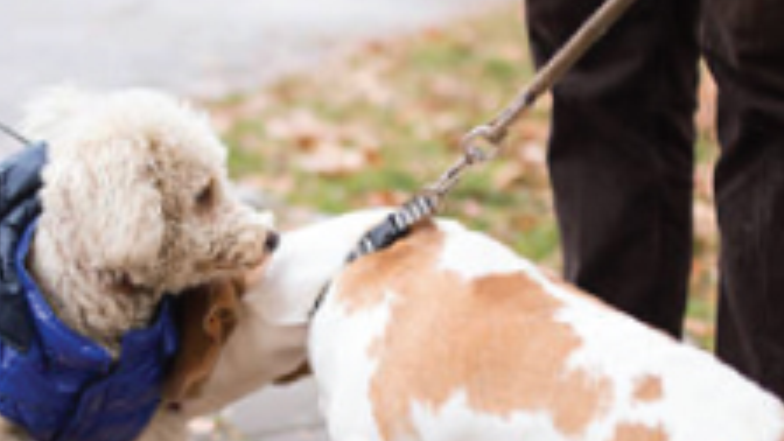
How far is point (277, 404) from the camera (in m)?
4.676
